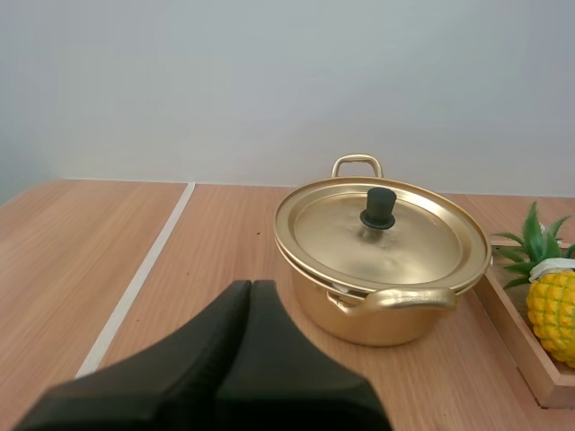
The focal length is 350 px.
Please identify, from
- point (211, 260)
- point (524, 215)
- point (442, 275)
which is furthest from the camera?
point (524, 215)

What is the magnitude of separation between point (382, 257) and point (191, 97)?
317 millimetres

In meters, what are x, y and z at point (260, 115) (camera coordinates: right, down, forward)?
(-0.043, -0.126, 0.444)

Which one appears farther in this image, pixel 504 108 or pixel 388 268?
pixel 504 108

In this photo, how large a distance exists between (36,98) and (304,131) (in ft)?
1.121

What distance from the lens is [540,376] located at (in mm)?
236

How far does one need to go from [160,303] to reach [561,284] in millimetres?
315

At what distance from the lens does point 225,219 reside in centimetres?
42.2

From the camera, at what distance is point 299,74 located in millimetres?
416

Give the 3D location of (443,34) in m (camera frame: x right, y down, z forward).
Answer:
(0.168, -0.203, 0.390)

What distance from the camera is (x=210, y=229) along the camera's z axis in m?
0.403

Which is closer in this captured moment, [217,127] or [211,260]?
[211,260]

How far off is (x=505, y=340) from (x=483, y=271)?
0.267 ft

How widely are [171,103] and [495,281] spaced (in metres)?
0.409

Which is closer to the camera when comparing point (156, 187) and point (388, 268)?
point (388, 268)

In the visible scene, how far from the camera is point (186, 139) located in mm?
463

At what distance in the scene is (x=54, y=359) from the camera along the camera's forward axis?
0.252 m

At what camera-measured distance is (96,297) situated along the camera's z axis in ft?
1.001

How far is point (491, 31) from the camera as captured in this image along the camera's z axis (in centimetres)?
38.7

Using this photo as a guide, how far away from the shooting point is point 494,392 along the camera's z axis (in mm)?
242

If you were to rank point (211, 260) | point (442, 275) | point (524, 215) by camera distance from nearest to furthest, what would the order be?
point (442, 275) → point (211, 260) → point (524, 215)

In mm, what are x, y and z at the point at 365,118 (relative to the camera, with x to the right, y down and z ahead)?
(90, -122, 442)

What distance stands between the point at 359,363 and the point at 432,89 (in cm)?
33.1
